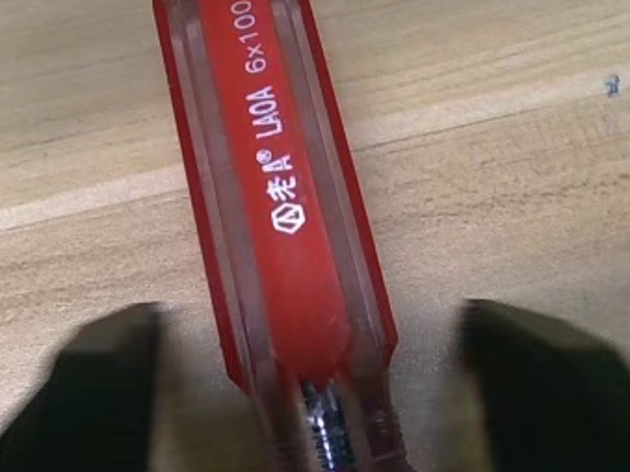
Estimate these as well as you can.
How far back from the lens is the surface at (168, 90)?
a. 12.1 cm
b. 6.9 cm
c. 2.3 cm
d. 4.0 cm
a
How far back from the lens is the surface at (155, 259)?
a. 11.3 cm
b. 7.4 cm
a
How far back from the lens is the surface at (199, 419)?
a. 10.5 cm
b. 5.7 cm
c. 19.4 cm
a
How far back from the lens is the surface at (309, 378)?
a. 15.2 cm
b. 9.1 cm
b
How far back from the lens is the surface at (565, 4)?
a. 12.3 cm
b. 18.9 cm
a
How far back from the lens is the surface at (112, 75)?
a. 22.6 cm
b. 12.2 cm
b
